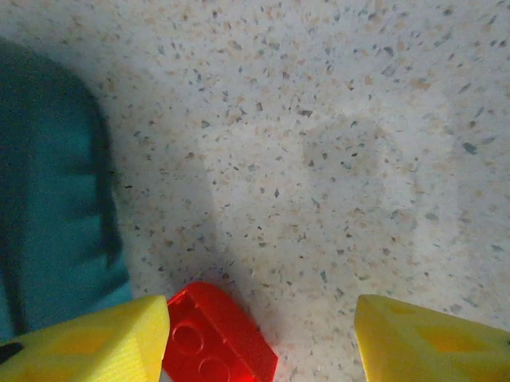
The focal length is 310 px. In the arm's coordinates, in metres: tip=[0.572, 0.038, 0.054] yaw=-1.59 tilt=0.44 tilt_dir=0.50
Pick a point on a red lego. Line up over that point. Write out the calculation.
Red lego: at (219, 337)
Spot straight below the gripper: (280, 272)
Offset right in the picture ≈ -0.020 m
Offset up in the picture ≈ -0.019 m
Picture right, in the arm's axes = (cos(yaw), sin(yaw)) = (cos(-1.59), sin(-1.59)) = (-0.019, -1.000)
Picture up, in the arm's axes = (-sin(yaw), cos(yaw)) = (1.000, -0.019)
Move = offset right · picture right + offset up · picture up = -0.020 · (-0.019, -1.000) + (-0.019) · (1.000, -0.019) = (-0.019, 0.020) m
New position = tip + move = (0.572, 0.038) + (-0.019, 0.020) = (0.553, 0.058) m
Distance to move = √((-0.019)² + 0.020²) = 0.028 m
Lined up already (within 0.02 m)? 0.028 ≥ 0.02, so no
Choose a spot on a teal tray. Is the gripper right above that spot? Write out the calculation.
Teal tray: at (48, 224)
Spot straight below the gripper: (280, 272)
Offset right in the picture ≈ -0.063 m
Offset up in the picture ≈ 0.026 m
Picture right, in the arm's axes = (cos(yaw), sin(yaw)) = (cos(-1.59), sin(-1.59)) = (-0.019, -1.000)
Picture up, in the arm's axes = (-sin(yaw), cos(yaw)) = (1.000, -0.019)
Move = offset right · picture right + offset up · picture up = -0.063 · (-0.019, -1.000) + 0.026 · (1.000, -0.019) = (0.027, 0.063) m
New position = tip + move = (0.572, 0.038) + (0.027, 0.063) = (0.599, 0.101) m
Distance to move = √(0.027² + 0.063²) = 0.069 m
Lined up (within 0.02 m)? 0.069 ≥ 0.02, so no
